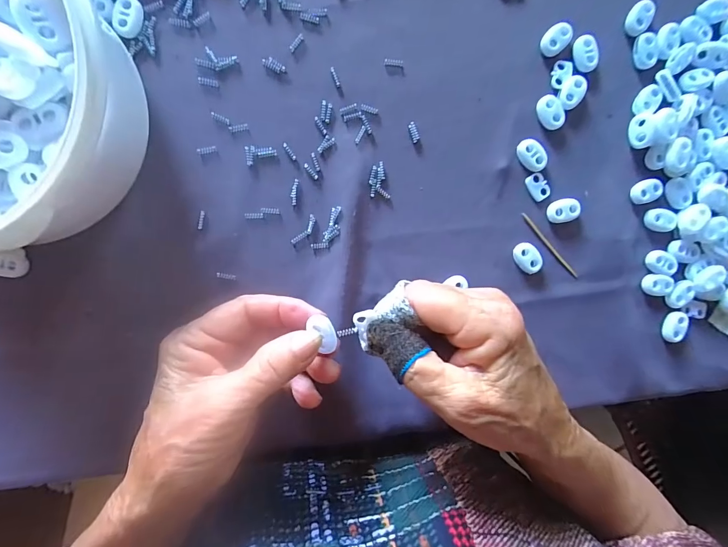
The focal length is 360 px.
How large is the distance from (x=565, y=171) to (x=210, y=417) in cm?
26.1

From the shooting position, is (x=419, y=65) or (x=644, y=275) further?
(x=644, y=275)

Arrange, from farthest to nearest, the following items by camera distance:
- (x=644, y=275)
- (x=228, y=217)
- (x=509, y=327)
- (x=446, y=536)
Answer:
(x=644, y=275) > (x=228, y=217) > (x=446, y=536) > (x=509, y=327)

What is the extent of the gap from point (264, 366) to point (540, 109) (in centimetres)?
23.4

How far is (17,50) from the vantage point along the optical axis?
5.73 inches

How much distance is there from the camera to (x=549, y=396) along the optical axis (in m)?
0.17

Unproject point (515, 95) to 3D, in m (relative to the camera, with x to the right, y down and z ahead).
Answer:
(0.101, -0.119, 0.240)

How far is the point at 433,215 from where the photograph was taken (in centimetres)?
23.9

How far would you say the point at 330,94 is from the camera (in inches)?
8.98

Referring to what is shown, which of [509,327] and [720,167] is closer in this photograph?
[509,327]

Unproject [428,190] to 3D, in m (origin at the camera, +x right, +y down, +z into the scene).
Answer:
(0.043, -0.055, 0.239)

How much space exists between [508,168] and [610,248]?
92 mm

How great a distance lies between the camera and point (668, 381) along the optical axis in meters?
0.27

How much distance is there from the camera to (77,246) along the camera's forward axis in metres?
0.22

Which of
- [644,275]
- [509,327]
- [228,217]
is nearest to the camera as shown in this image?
[509,327]

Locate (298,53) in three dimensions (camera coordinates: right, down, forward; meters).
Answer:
(-0.041, -0.137, 0.224)

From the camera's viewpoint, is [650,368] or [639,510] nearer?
[639,510]

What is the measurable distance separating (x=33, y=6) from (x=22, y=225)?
3.61 inches

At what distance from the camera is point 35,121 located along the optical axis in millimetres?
160

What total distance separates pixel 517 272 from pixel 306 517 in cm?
20.3

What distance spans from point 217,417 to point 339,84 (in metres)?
0.20

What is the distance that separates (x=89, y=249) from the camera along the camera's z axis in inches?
8.69

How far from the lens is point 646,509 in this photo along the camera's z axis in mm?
237
